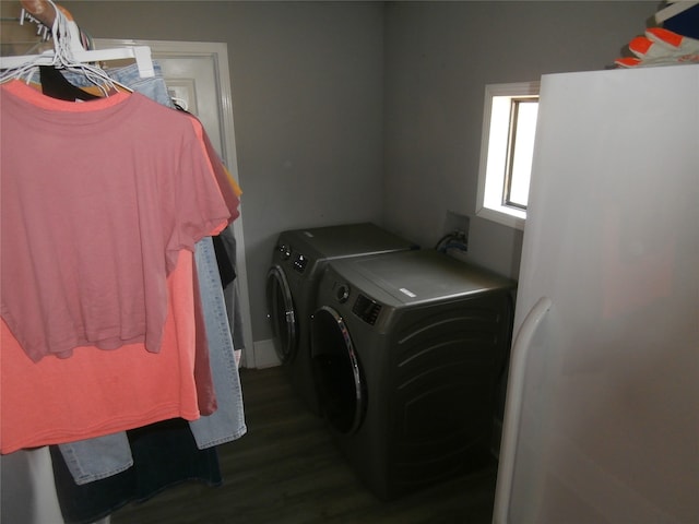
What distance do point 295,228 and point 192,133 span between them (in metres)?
2.01

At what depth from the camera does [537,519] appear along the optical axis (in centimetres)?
103

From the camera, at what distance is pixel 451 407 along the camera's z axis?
6.31 feet

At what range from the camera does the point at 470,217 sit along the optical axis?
2.26 metres

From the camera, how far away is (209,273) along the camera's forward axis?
1057mm

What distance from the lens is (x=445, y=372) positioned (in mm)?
1846

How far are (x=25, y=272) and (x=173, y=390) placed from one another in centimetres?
39

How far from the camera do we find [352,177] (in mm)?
3002

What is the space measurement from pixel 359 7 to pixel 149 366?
2.47 m

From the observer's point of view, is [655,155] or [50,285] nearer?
[655,155]

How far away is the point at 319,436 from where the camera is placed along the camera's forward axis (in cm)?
244

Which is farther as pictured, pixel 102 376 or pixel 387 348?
pixel 387 348

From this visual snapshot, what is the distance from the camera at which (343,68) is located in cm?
279

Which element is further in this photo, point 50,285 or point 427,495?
point 427,495

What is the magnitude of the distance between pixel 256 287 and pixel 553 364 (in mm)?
2302

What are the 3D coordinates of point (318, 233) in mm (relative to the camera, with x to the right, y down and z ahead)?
(-188, -175, 2770)

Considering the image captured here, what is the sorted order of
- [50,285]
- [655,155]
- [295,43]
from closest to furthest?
[655,155], [50,285], [295,43]

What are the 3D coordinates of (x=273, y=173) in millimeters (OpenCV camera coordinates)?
(-467, -547, 2812)

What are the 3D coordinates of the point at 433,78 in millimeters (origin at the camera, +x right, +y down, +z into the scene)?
(439, -966, 2402)

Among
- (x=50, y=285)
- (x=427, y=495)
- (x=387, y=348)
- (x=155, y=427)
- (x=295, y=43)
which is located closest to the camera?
(x=50, y=285)

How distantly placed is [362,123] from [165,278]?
7.29 ft

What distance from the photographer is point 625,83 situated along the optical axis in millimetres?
729

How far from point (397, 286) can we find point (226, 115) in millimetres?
1501
